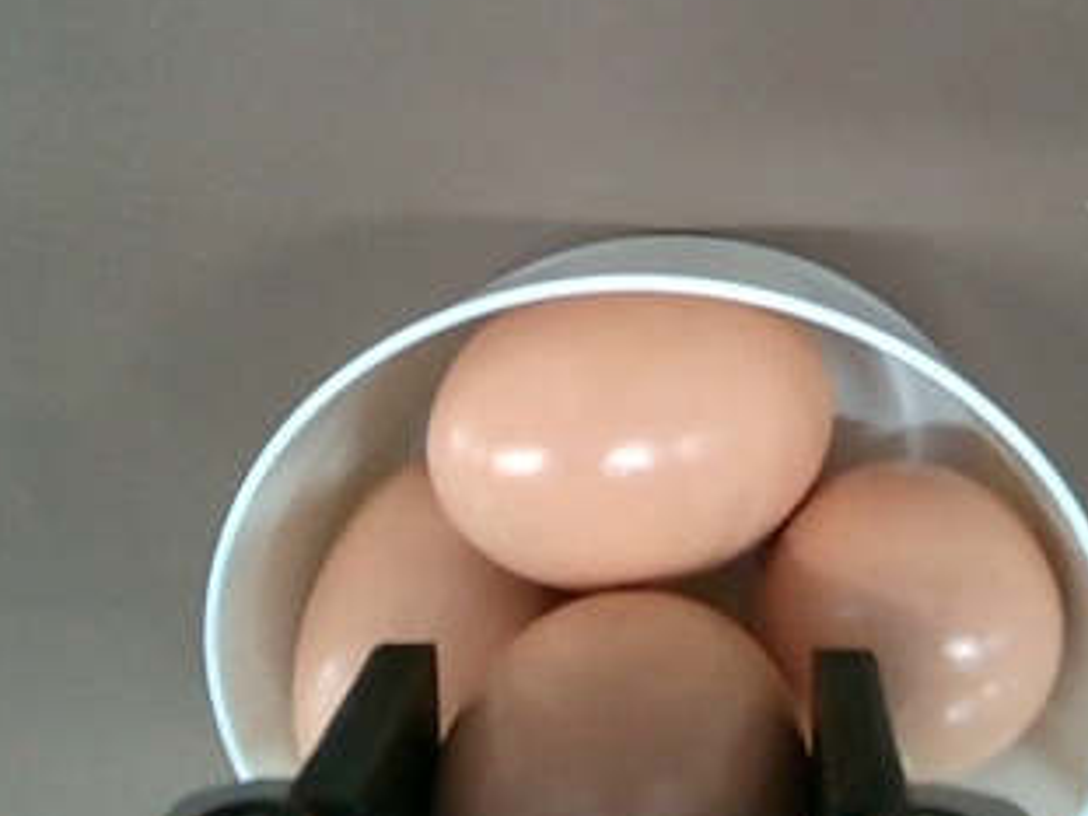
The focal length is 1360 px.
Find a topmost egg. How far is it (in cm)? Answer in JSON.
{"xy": [620, 436], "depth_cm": 15.7}
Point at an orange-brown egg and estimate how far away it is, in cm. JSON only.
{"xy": [627, 768], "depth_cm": 13.6}
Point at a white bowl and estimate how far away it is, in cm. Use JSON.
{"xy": [900, 397], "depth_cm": 18.8}
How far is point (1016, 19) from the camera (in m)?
0.19
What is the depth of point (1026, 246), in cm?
19.7
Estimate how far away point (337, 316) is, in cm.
20.6
